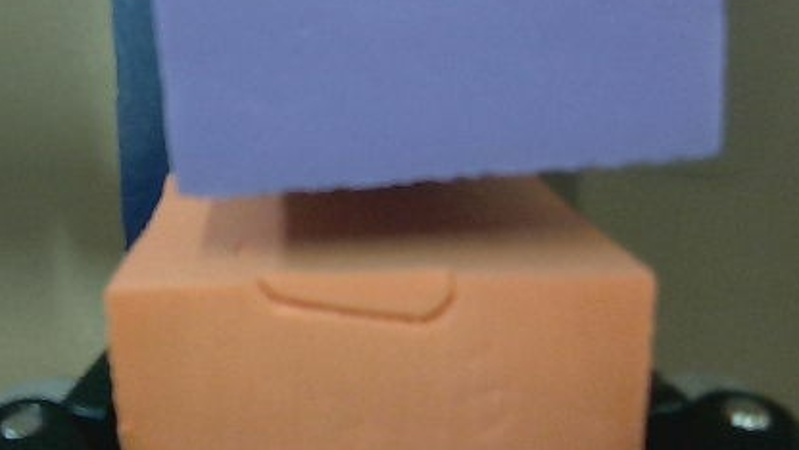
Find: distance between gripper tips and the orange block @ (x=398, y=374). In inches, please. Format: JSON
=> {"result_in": 2.3}
